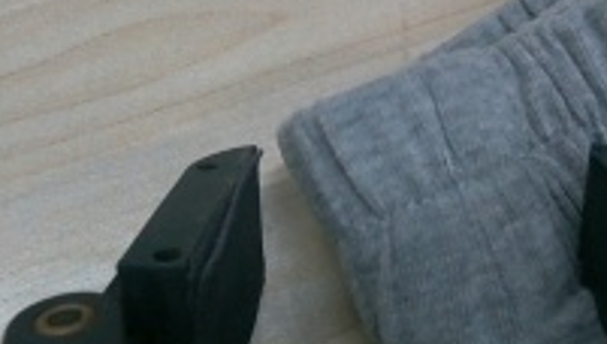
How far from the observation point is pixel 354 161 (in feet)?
0.32

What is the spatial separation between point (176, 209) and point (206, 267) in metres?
0.01

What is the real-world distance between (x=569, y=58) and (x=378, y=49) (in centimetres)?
3.8

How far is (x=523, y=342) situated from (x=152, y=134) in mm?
72

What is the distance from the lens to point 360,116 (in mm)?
98

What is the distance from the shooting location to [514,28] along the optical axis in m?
0.12

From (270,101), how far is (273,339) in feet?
0.14

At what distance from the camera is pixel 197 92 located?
124 mm

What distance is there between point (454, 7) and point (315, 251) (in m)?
0.06

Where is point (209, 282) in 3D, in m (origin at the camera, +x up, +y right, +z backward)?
(-0.012, -0.010, -0.073)

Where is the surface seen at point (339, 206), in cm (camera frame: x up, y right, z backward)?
(-0.5, 0.5, -9.6)

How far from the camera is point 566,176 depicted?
101 millimetres

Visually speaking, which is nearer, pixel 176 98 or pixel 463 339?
pixel 463 339

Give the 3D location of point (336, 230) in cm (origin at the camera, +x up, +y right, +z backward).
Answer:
(-0.9, 0.5, -9.6)

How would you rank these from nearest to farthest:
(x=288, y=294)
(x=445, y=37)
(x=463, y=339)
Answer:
(x=463, y=339)
(x=288, y=294)
(x=445, y=37)

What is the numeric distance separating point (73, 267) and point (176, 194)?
0.124ft

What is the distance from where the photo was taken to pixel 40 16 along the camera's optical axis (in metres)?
0.13

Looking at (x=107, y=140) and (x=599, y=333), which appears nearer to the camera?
(x=599, y=333)

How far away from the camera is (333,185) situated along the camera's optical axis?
0.10m

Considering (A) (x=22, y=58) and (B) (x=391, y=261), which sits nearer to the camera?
(B) (x=391, y=261)

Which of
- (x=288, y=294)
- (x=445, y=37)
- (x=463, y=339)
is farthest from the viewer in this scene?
(x=445, y=37)

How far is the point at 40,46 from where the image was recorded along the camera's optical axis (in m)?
0.12

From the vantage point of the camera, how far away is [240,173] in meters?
0.09
